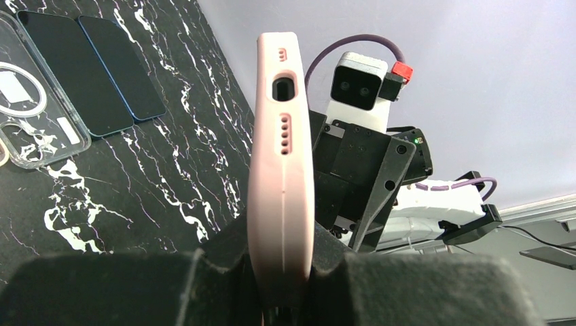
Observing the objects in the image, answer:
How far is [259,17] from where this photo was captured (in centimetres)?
69.1

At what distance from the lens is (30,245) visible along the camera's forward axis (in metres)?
0.249

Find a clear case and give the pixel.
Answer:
(40,102)

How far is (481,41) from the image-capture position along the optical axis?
1.964ft

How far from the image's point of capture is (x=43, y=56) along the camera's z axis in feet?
1.008

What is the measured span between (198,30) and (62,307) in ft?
2.303

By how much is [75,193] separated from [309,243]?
0.320 metres

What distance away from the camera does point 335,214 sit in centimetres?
25.5

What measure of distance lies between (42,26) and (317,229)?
1.294 ft

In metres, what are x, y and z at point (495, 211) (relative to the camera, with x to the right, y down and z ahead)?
(0.332, 0.071, 0.453)

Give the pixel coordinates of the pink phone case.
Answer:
(280, 170)

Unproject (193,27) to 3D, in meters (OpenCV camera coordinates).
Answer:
(-0.189, -0.295, 0.622)

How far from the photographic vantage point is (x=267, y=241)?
61 millimetres

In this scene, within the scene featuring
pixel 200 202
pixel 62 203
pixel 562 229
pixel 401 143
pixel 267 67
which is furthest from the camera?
pixel 562 229

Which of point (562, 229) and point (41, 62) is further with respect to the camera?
point (562, 229)

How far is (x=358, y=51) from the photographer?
26.26 inches

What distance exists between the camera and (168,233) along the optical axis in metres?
0.386

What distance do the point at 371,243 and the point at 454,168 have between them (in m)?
0.586

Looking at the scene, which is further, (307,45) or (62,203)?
(307,45)
